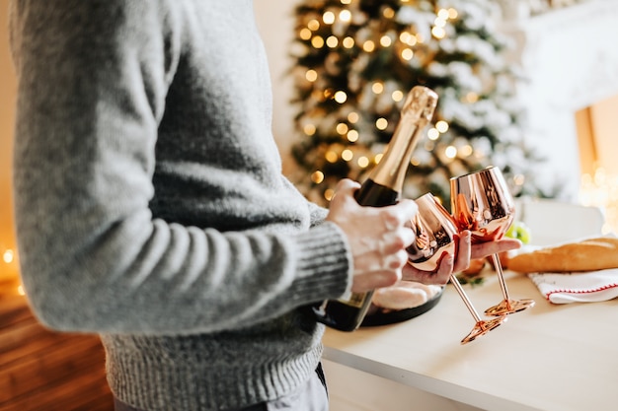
What distance separates the sweater cuff from the camera (centimeters)? Roughly is fine. -> The sweater cuff is at a depth of 79 centimeters.
How far apart are the sweater cuff seen at (x=323, y=263) and the gold foil bottle neck seen at (x=405, y=138) in real space, point to point (centimeters)? Roughly is fine. -> Going straight from the sweater cuff seen at (x=323, y=263) to the gold foil bottle neck seen at (x=405, y=138) covers 19 centimeters.
distance from camera to the dark green bottle body (centimeters)? Roughly is fine. -> The picture puts the dark green bottle body at a depth of 90 centimeters.
In three-dimensional space, how far apart are the dark green bottle body seen at (x=358, y=300) and the rose gold wine glass seen at (x=486, y=222) (centimeters)? Roughly is fine. -> The 3D distance between the dark green bottle body seen at (x=358, y=300) and the rose gold wine glass seen at (x=486, y=222) comes to 27 centimeters.
How far away does the champagne bottle seen at (x=382, y=196) sit from the point where this was shot (centimeters)? Roughly is fine. -> The estimated depth of the champagne bottle seen at (x=382, y=196) from the camera is 91 centimeters.
Range to the rose gold wine glass seen at (x=486, y=222) (centimeters)? Roughly is fine. -> The distance from the camera to the rose gold wine glass seen at (x=486, y=222) is 108 centimeters.
What's the depth of the wine glass base seen at (x=509, y=307) in this frame (centimeters)? Roughly is fine. -> The distance between the lens and the wine glass base seen at (x=509, y=307) is 113 centimeters.
Does the gap between the lens and the gold foil bottle neck seen at (x=405, y=138) exceed 60 centimeters? Answer yes or no. -> Yes.
